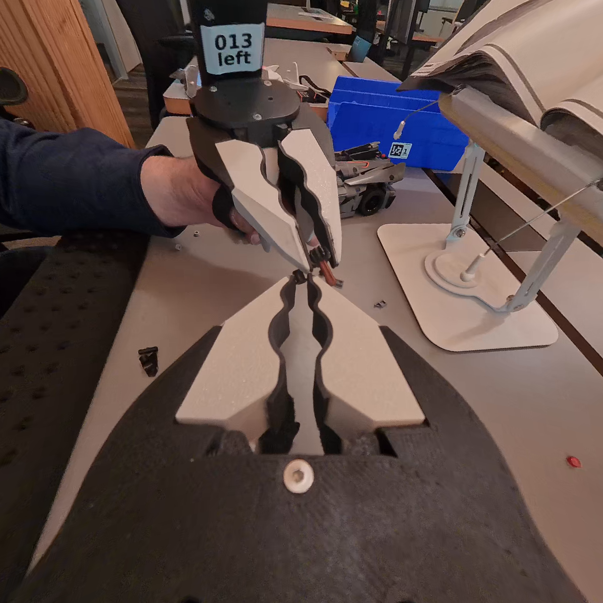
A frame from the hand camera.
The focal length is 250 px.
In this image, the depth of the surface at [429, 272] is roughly 33.9 cm.
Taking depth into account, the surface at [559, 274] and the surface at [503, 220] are 13.2 cm apart.
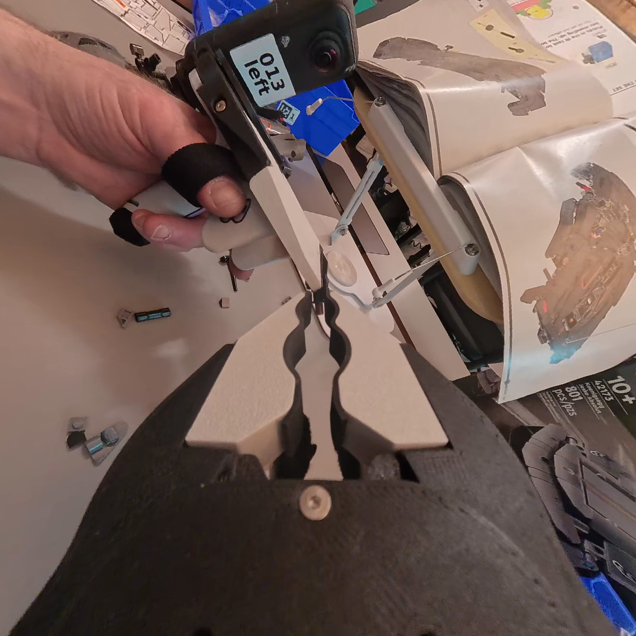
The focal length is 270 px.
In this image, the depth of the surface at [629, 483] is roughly 28.7 cm.
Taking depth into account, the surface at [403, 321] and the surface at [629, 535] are 34.8 cm apart.
